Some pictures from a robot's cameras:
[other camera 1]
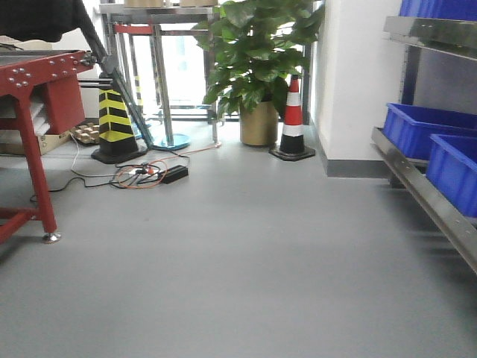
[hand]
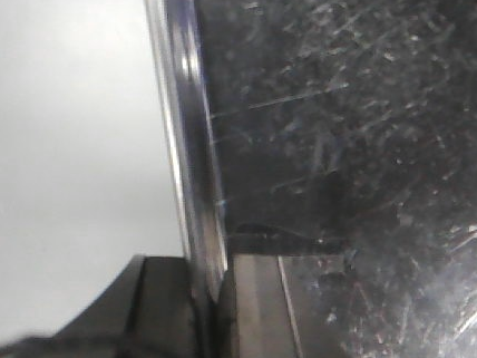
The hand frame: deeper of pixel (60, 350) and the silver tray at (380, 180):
The silver tray at (380, 180)
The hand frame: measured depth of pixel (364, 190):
0.154m
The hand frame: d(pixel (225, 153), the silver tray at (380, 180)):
0.043m
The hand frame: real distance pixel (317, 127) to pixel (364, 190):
0.022m
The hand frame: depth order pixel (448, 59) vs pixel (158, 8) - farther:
Pixel (158, 8)
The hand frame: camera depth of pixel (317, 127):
0.150m
